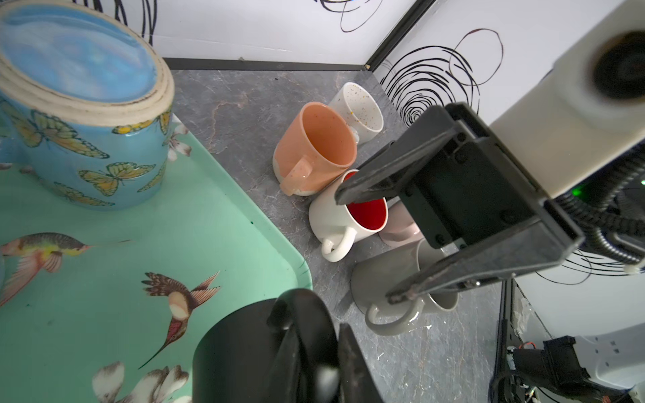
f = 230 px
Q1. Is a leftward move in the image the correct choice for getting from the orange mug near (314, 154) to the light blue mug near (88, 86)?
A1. Yes.

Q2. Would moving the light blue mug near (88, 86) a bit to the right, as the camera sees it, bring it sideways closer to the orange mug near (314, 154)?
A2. Yes.

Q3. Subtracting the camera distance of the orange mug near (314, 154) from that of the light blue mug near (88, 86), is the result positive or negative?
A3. Negative.

